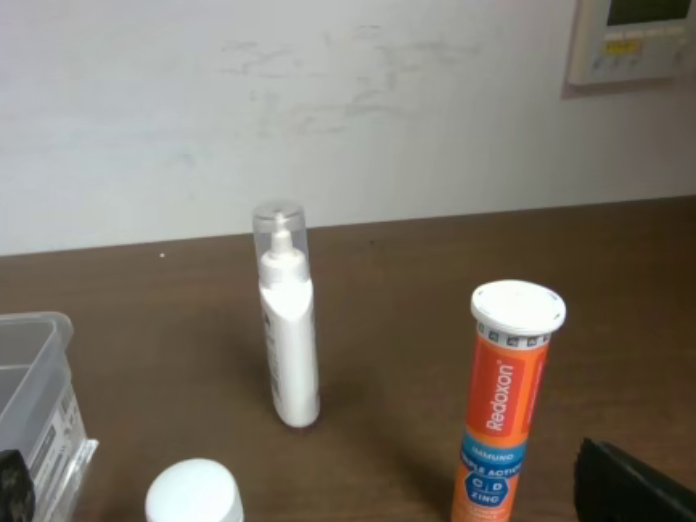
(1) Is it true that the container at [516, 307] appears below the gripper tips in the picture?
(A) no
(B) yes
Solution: (A) no
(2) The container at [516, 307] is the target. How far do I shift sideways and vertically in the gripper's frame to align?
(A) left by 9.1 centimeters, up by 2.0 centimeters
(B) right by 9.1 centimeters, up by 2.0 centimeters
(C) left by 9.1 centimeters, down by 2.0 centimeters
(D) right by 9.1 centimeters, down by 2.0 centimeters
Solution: (D) right by 9.1 centimeters, down by 2.0 centimeters
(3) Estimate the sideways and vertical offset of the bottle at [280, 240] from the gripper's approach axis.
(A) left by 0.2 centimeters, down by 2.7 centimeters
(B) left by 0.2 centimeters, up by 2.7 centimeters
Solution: (A) left by 0.2 centimeters, down by 2.7 centimeters
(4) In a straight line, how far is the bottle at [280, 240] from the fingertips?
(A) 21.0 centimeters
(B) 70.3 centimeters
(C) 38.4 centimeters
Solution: (A) 21.0 centimeters
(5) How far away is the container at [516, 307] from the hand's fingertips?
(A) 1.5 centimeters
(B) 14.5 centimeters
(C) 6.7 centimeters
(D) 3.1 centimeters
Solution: (B) 14.5 centimeters
